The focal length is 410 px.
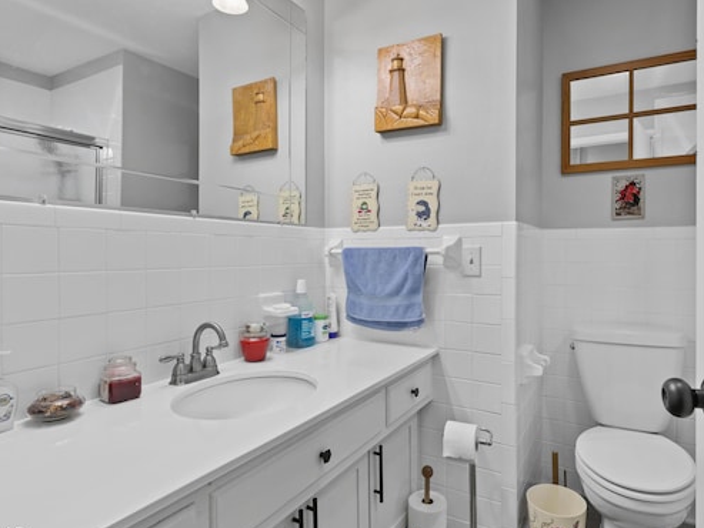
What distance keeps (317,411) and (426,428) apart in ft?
2.71

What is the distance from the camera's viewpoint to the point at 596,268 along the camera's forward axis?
6.05ft

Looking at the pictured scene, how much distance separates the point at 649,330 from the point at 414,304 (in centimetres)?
103

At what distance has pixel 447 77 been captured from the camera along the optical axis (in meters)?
1.59

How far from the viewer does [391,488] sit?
4.75ft

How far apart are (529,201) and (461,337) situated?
2.11 feet

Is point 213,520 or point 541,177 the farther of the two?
point 541,177

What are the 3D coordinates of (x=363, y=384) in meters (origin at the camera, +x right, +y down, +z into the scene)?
(0.04, 0.33, 1.15)

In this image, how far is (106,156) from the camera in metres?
1.12

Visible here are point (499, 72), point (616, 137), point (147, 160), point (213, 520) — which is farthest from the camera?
point (616, 137)

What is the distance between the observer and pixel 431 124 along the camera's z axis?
160cm

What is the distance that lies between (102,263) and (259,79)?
93 cm

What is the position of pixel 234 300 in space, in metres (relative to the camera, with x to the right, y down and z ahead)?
(-0.40, 0.12, 1.45)

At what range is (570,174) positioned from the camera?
1898 mm

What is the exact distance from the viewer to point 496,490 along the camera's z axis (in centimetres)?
150

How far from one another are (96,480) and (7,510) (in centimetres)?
10

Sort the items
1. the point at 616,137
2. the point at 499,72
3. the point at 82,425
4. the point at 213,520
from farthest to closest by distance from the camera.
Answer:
the point at 616,137 > the point at 499,72 > the point at 82,425 > the point at 213,520

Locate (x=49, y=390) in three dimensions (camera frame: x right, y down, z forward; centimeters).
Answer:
(-69, 29, 99)

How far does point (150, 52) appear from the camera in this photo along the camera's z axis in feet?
4.10

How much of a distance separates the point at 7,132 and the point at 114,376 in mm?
608

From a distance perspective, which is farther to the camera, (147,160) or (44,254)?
(147,160)

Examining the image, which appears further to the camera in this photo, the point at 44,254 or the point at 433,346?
the point at 433,346

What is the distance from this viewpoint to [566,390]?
1.90 metres
